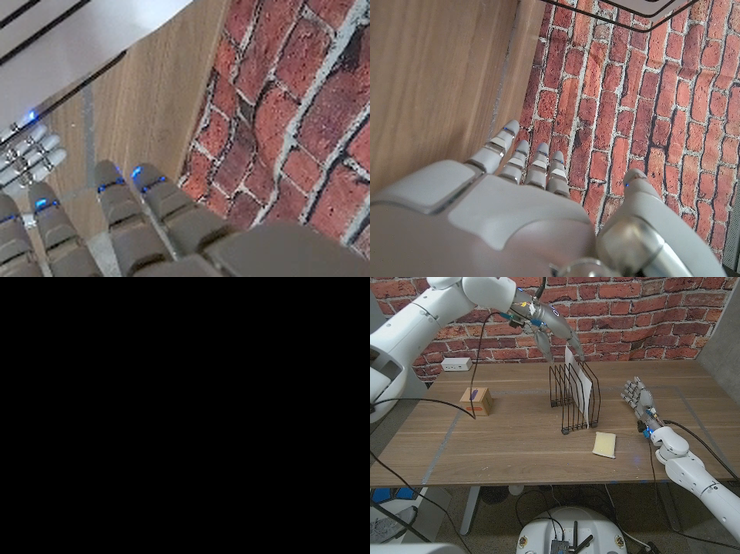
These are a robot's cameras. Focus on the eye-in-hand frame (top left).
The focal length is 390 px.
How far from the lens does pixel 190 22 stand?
0.646 m

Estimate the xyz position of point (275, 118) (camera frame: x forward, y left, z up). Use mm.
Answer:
(685, -128, 24)

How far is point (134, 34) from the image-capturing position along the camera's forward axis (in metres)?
0.232

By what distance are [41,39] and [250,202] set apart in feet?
2.197

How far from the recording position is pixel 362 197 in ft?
2.007

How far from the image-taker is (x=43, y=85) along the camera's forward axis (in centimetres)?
21.7

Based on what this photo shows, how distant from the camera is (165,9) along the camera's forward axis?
23.9 cm

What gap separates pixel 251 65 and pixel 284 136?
0.370ft

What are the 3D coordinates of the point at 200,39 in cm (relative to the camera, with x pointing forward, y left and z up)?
(69.4, -1.5, 14.3)

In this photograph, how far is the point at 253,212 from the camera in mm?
846

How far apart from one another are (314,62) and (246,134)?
0.184 meters

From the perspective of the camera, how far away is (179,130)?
2.759ft

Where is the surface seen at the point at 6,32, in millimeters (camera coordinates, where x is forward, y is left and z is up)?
(228, 108, 61)

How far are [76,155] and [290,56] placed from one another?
1.152 ft

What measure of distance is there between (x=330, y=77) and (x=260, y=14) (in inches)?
5.28

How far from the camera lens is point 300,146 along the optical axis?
2.184 feet

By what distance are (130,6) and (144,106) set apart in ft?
1.568

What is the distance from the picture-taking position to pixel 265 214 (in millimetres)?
811
